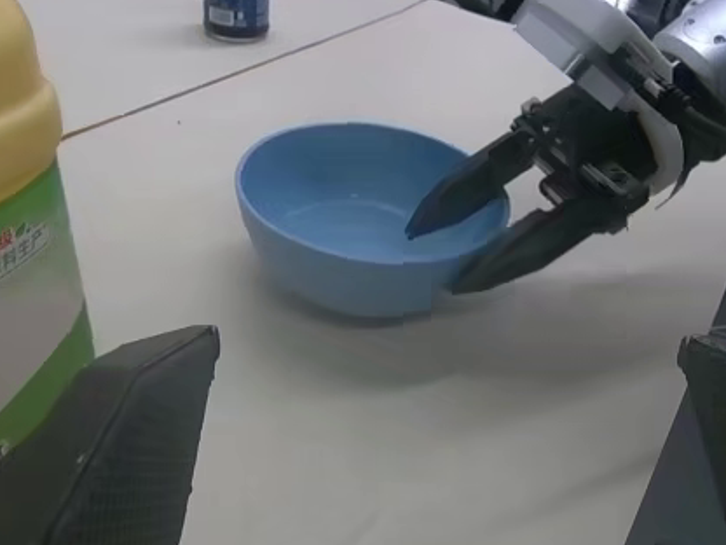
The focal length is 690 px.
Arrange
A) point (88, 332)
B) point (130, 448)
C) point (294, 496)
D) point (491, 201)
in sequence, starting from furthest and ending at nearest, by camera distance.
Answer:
point (491, 201), point (294, 496), point (88, 332), point (130, 448)

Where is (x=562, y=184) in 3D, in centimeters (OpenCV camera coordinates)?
(9.5, -4.2, 32.5)

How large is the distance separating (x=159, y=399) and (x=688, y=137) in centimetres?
29.2

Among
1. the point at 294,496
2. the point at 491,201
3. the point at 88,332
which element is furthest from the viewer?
the point at 491,201

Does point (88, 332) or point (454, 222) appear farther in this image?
point (454, 222)

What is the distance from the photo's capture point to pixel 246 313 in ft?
1.108

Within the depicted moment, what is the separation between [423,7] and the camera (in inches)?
31.47

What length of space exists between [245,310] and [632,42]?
0.210 m

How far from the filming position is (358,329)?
1.098 ft

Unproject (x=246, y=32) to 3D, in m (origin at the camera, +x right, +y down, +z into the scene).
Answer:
(-0.102, -0.213, 0.630)

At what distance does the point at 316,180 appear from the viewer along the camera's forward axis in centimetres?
39.2

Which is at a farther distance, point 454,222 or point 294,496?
point 454,222

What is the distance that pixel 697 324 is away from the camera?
0.353 metres

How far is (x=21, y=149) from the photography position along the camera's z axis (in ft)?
0.407

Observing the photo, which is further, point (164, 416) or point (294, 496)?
point (294, 496)

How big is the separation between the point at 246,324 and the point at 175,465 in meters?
0.253

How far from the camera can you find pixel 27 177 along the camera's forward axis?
0.128 m

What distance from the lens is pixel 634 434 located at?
297 millimetres

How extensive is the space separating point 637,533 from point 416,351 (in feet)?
0.409

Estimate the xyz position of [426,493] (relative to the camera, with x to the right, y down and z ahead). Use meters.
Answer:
(0.025, 0.087, 0.266)

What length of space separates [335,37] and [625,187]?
1.467 feet

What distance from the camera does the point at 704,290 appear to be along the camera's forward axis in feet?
1.242
